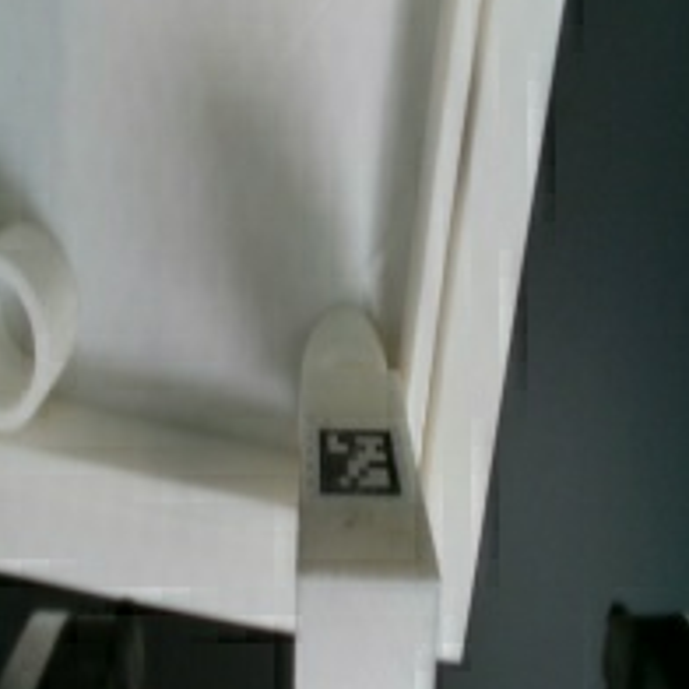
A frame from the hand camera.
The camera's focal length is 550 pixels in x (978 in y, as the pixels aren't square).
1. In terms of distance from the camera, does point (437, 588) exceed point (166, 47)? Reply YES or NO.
NO
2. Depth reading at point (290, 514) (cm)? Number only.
18.6
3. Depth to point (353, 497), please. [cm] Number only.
13.3
